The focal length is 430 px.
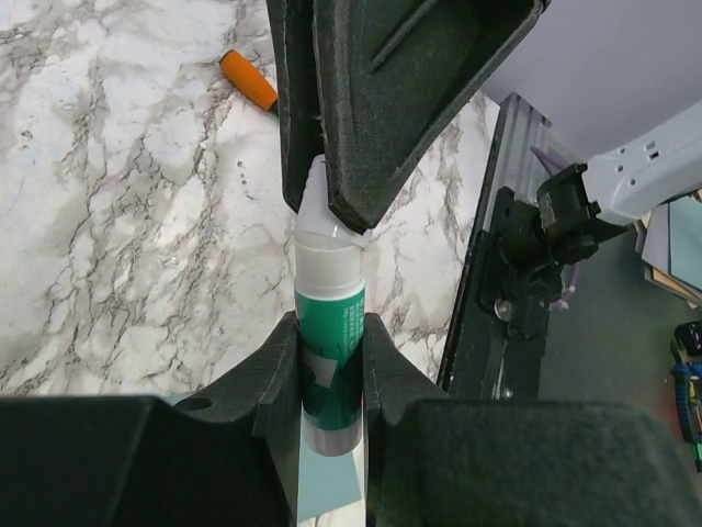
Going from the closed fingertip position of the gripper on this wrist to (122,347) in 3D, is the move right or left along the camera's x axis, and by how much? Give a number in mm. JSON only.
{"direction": "left", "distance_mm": 164}

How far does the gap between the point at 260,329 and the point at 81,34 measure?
0.31 metres

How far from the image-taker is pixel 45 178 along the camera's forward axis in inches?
12.89

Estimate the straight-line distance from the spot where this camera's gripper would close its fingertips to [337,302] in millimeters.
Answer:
40

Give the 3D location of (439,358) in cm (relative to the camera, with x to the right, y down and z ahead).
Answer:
(8.9, 9.4, 45.1)

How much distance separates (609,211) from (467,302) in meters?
0.17

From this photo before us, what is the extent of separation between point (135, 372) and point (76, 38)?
0.30m

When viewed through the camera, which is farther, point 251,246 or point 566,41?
point 566,41

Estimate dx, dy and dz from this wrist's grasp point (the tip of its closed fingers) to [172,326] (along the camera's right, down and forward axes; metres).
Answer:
(-0.136, 0.026, 0.186)

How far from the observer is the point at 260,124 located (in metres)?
0.44

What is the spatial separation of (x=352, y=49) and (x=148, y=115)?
356 mm

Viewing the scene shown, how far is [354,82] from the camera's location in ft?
0.32

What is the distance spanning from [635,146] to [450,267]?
0.22m

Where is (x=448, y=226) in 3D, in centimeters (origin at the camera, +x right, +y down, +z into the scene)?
(11.4, -5.2, 52.7)

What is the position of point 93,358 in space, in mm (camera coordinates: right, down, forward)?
(-185, 64, 302)

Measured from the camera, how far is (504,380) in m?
0.48

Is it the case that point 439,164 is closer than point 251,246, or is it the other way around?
point 251,246

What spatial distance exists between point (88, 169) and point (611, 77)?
696mm

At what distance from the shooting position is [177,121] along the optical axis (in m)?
0.40

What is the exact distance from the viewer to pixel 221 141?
0.41 m

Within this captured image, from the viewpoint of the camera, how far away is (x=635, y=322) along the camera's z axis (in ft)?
2.13

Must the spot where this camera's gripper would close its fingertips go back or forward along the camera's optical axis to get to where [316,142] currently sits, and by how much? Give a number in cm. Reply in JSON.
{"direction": "back", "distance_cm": 3.4}

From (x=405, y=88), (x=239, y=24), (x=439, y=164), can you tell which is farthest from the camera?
(x=439, y=164)

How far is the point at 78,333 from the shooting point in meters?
0.30

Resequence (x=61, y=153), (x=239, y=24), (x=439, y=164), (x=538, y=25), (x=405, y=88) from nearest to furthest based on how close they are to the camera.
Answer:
(x=405, y=88) → (x=61, y=153) → (x=239, y=24) → (x=439, y=164) → (x=538, y=25)

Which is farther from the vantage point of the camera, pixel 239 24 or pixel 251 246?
pixel 239 24

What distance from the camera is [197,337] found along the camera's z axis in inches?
13.46
